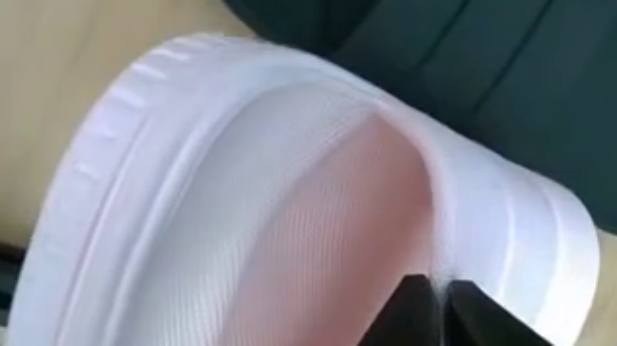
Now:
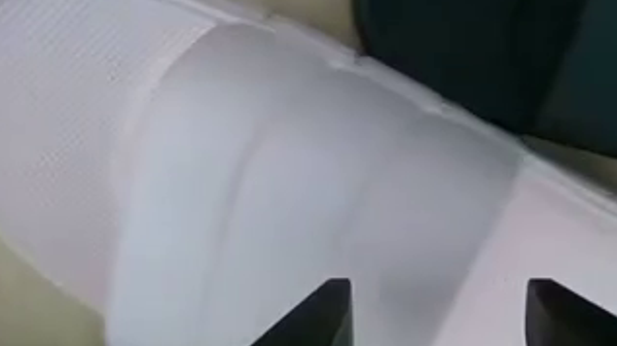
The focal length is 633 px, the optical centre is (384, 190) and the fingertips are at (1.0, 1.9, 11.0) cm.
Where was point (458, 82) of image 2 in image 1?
[282, 15]
